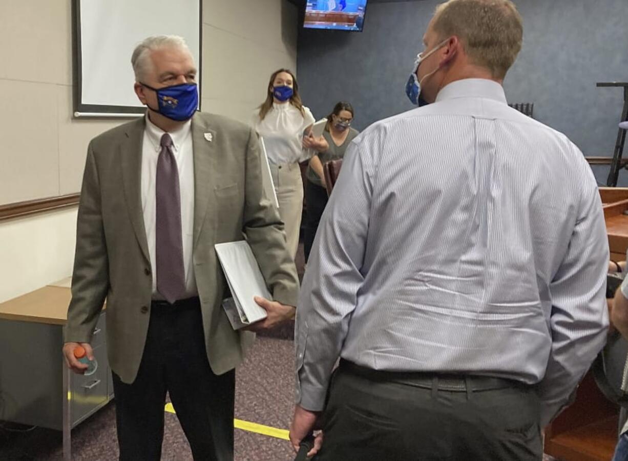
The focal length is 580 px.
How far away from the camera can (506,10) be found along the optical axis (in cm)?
107

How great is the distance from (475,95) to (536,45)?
18.9 ft

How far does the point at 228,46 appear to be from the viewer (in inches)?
197

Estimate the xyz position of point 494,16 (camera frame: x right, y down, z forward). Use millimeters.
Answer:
(332, -394, 1068)

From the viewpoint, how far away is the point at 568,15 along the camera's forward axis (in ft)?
19.8

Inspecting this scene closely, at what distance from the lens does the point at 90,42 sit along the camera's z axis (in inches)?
117

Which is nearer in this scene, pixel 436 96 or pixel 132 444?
pixel 436 96

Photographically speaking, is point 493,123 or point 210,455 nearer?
point 493,123

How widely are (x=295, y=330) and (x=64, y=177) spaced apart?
6.93 ft

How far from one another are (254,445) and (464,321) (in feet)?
5.46

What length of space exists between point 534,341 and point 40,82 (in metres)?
2.48

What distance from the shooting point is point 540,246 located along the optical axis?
1060 mm

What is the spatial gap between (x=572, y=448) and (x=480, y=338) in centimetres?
159

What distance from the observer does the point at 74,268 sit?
1.61m

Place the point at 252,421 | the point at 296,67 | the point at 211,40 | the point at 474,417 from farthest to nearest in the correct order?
the point at 296,67, the point at 211,40, the point at 252,421, the point at 474,417

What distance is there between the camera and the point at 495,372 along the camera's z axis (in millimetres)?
1033

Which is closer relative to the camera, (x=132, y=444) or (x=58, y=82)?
(x=132, y=444)

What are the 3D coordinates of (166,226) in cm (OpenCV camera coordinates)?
(-39, -1, 152)

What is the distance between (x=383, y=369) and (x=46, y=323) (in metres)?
1.74

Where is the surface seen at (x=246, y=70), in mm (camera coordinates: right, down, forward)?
(-633, -1501, 5457)

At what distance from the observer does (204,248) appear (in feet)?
5.06

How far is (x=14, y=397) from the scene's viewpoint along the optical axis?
239cm

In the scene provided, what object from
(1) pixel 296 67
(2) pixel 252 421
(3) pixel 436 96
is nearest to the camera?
(3) pixel 436 96
